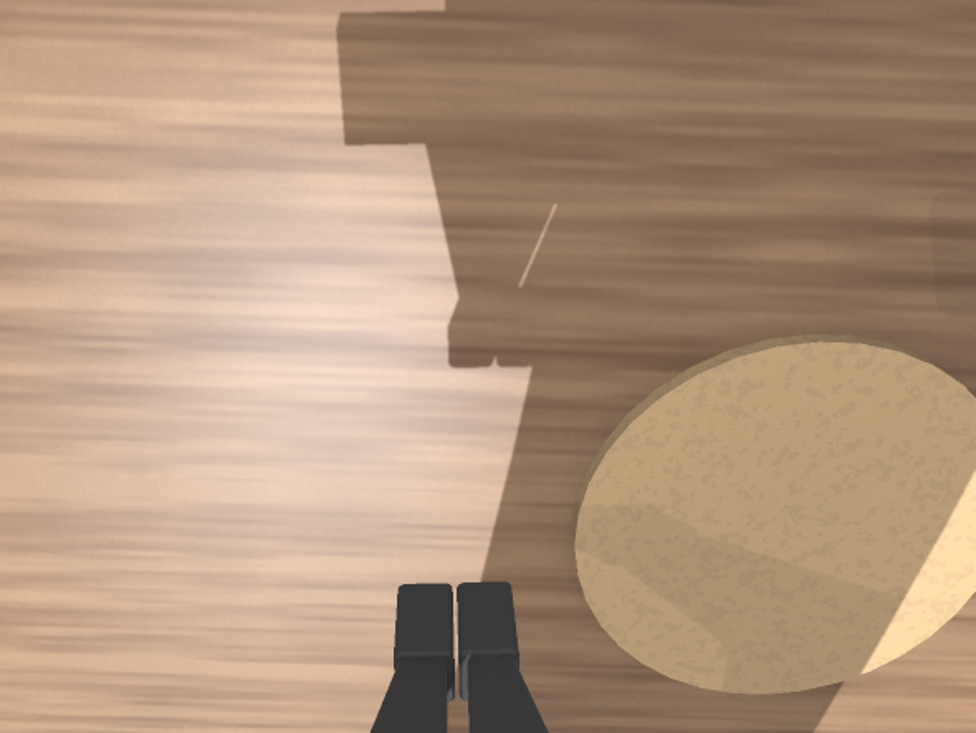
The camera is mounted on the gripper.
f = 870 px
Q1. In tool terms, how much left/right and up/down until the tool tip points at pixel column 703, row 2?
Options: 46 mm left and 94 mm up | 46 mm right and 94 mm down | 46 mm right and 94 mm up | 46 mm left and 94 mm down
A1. 46 mm right and 94 mm up

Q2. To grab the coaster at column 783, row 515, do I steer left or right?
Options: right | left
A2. right

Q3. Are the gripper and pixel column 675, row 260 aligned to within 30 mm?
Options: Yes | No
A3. No

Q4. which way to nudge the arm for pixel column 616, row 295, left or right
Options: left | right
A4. right

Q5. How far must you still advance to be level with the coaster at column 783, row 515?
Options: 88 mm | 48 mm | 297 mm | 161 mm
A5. 48 mm

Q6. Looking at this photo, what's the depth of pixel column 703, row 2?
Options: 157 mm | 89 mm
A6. 157 mm

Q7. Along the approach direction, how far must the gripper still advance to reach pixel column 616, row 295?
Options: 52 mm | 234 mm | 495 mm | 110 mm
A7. 52 mm

